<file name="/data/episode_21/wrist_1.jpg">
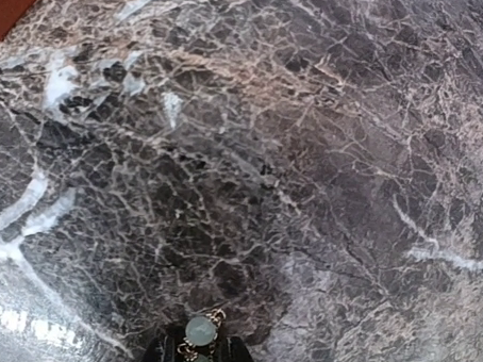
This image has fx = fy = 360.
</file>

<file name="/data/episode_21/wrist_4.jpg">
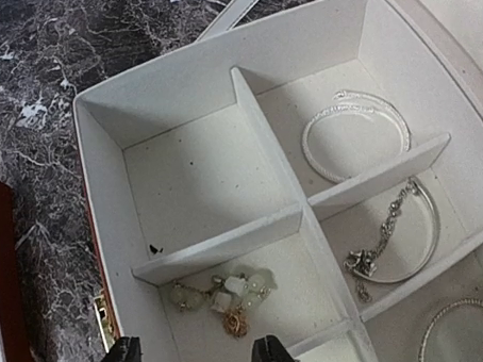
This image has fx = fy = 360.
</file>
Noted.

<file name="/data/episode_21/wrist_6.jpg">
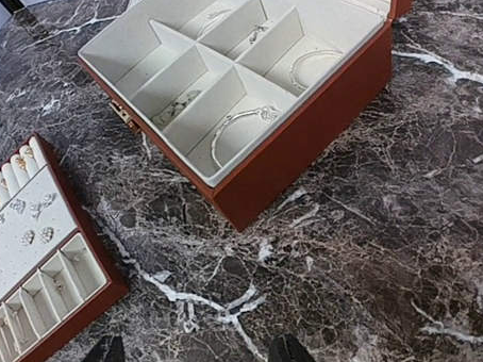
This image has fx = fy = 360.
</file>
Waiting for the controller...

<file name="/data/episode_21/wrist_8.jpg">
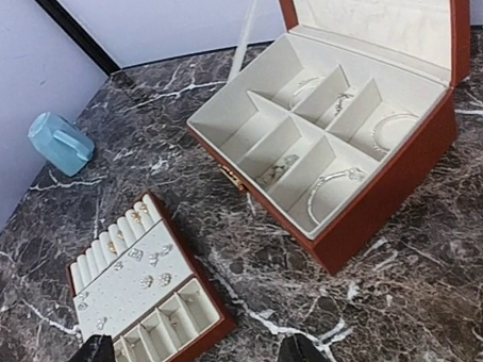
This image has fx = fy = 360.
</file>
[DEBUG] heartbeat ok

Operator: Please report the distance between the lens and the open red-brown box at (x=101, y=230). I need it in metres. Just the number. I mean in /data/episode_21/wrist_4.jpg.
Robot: 0.135
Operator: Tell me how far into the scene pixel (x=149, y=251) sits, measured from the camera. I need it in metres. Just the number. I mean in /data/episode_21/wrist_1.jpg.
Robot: 0.092
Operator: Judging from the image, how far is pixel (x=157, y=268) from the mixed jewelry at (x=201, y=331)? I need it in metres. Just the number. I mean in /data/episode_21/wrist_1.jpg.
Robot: 0.021
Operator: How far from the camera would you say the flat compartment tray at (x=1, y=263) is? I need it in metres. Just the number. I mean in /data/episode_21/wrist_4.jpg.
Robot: 0.182
